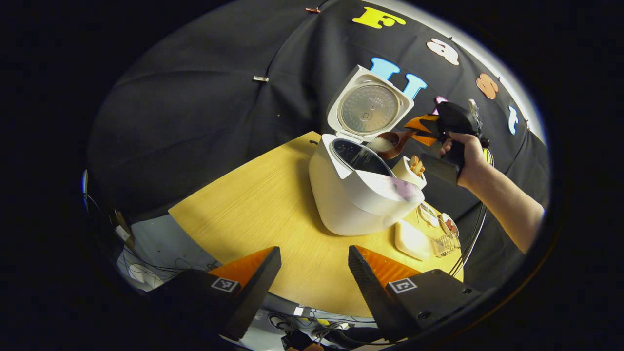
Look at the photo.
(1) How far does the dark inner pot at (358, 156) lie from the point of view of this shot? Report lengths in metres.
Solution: Close to 0.502 m.
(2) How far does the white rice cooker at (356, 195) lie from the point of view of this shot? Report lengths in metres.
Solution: Close to 0.262 m.
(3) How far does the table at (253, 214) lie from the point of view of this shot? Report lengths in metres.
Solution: Close to 0.319 m.
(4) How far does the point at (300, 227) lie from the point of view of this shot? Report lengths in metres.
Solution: Close to 0.345 m.
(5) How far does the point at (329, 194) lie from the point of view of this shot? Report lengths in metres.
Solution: Close to 0.331 m.
